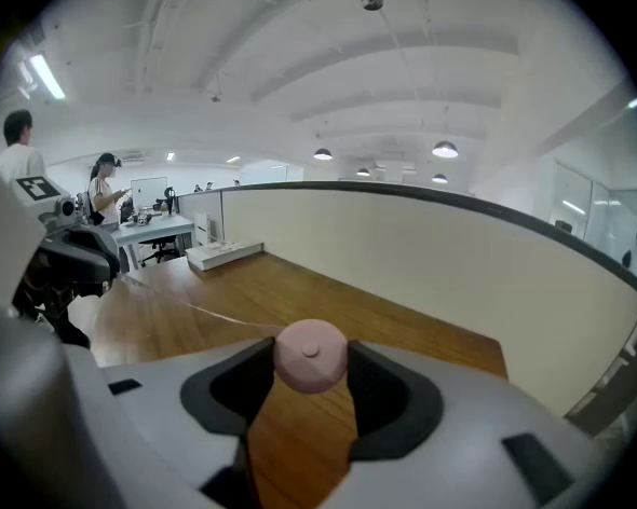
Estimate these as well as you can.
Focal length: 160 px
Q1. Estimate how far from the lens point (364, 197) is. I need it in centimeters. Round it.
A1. 38 centimeters

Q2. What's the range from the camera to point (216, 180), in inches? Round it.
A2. 161 inches

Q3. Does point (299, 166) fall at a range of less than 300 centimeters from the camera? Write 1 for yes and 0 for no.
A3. 0

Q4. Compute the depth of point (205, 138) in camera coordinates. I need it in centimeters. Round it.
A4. 269 centimeters

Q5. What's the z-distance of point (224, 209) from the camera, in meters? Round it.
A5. 0.85 meters

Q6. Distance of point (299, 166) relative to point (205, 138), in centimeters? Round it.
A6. 282 centimeters

